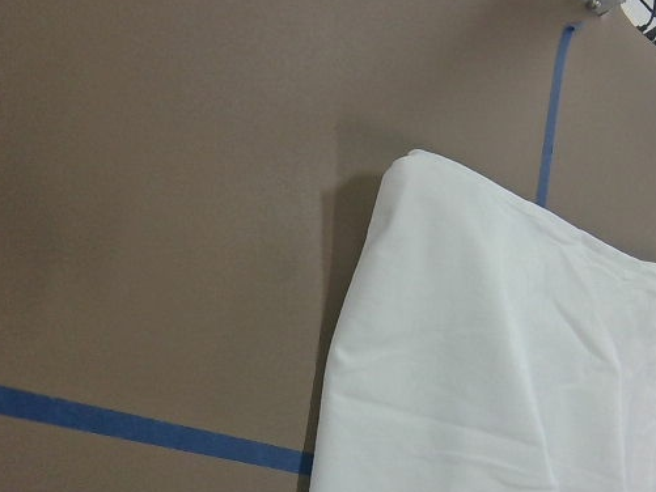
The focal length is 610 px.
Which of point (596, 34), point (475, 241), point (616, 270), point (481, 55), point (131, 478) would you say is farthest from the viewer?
point (596, 34)

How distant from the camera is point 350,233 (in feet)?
1.056

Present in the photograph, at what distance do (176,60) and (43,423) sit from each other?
0.165 m

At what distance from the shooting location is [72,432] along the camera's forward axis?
0.236 metres

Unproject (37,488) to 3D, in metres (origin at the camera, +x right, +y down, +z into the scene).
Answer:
(-0.108, 0.090, 0.227)

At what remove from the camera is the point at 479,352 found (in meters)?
0.357

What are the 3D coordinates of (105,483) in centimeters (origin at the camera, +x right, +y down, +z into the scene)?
(-8.7, 9.3, 23.9)

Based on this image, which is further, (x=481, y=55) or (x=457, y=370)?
(x=481, y=55)

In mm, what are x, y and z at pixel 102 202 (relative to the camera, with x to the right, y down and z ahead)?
(-93, -18, 255)

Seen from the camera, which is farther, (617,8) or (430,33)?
(617,8)

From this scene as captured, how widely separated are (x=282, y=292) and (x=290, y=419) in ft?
0.197

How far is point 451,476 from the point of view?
330 millimetres

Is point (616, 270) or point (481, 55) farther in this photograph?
point (616, 270)

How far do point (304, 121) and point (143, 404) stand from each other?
6.24 inches

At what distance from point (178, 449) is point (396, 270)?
14.5 cm

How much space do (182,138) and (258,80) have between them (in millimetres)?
53

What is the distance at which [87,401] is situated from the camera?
0.240 meters

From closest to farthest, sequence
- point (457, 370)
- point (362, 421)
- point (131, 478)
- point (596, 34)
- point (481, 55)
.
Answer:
point (131, 478) → point (362, 421) → point (457, 370) → point (481, 55) → point (596, 34)

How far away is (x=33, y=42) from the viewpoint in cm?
24.9

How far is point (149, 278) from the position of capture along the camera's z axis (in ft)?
0.854

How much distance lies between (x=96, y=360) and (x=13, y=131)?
0.095m

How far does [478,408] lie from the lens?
13.75 inches

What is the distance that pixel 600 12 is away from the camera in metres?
0.472
